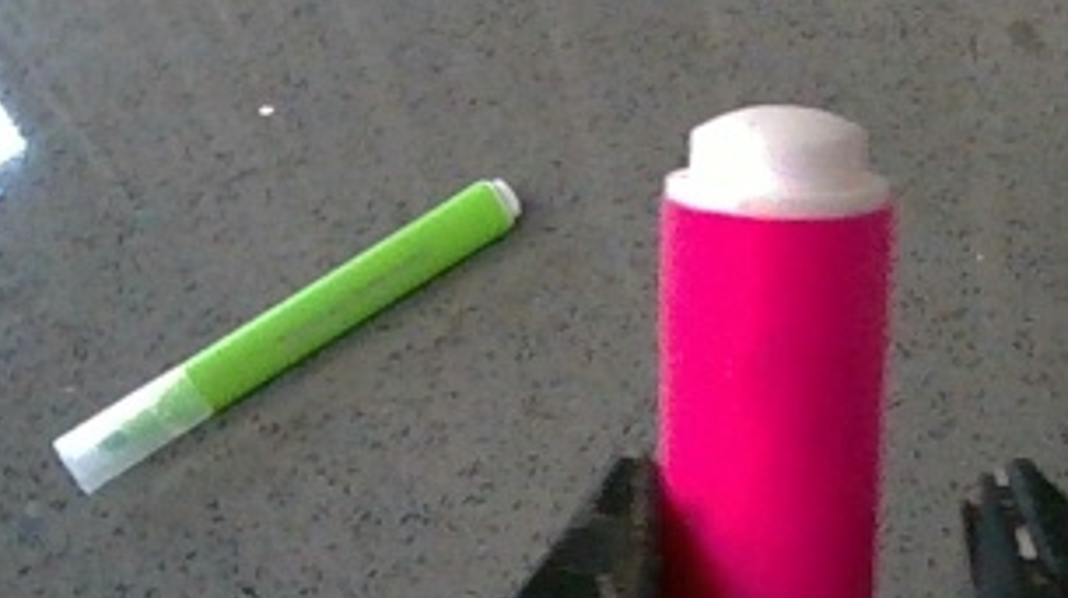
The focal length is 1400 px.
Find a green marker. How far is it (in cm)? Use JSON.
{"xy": [477, 218], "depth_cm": 39.2}
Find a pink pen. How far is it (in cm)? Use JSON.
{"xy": [782, 211], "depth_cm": 8.4}
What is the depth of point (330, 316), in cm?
37.4
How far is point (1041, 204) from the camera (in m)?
0.37
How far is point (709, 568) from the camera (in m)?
0.09
